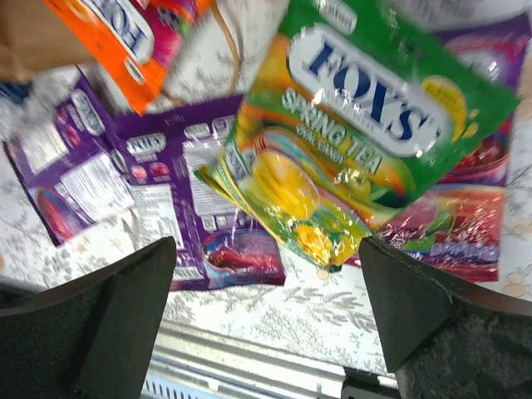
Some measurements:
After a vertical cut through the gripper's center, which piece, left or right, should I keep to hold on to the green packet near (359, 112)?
Right

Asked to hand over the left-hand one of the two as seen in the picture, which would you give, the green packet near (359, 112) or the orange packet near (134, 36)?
The orange packet

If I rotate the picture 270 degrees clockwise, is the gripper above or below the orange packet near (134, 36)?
Above

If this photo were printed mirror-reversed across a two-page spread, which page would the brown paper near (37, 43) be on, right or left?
Right

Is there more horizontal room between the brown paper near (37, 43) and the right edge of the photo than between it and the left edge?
Yes

